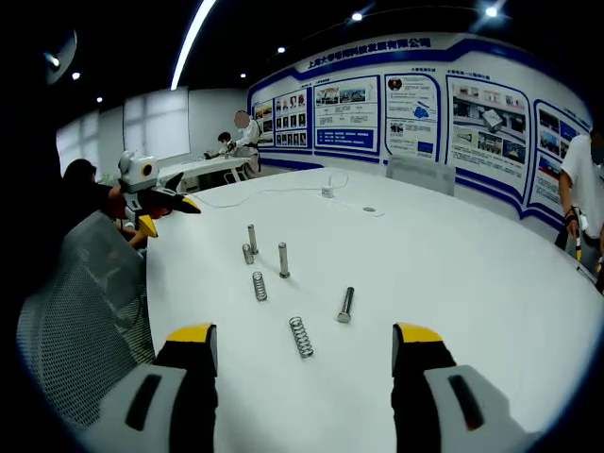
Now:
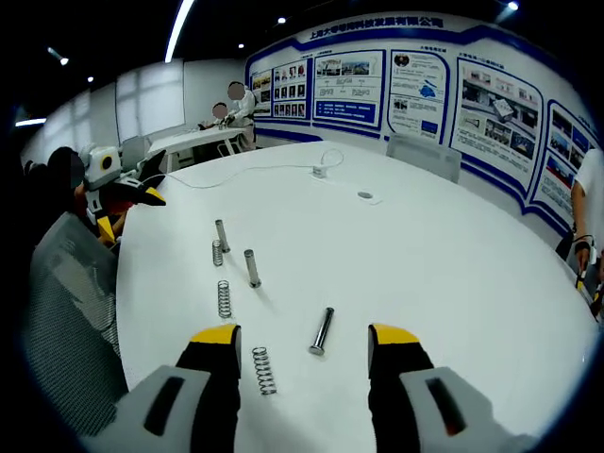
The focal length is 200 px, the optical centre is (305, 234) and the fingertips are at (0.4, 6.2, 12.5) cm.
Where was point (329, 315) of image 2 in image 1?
[351, 293]
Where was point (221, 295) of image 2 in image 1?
[256, 283]
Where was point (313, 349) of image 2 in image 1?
[341, 316]
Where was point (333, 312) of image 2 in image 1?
[353, 291]
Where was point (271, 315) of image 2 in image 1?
[302, 297]
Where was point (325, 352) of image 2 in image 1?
[351, 319]
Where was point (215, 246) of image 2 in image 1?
[245, 249]
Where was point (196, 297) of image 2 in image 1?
[232, 287]
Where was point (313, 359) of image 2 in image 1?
[341, 326]
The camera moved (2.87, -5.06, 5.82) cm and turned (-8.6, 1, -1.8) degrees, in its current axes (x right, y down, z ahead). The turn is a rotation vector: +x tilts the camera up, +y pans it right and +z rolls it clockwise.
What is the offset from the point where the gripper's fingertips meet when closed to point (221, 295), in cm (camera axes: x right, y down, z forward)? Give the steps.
Match in image 1: (256, 283)
Lens distortion: too large to triangulate
Depth by eye ≈ 23.7 cm
Right of the camera ≈ -11.0 cm
Down from the camera ≈ 8.1 cm
From the fingertips = (right, down, depth) - fingertips = (-11.0, 8.1, 23.7) - (0.4, 6.2, 12.5) = (-11.4, 1.9, 11.2) cm
Between the fingers? no
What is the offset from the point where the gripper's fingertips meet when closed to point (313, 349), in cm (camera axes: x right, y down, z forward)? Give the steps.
Match in image 1: (341, 316)
Lens distortion: too large to triangulate
Depth by eye ≈ 18.0 cm
Right of the camera ≈ 0.9 cm
Down from the camera ≈ 11.8 cm
From the fingertips = (right, down, depth) - fingertips = (0.9, 11.8, 18.0) - (0.4, 6.2, 12.5) = (0.5, 5.6, 5.5) cm
Between the fingers? no
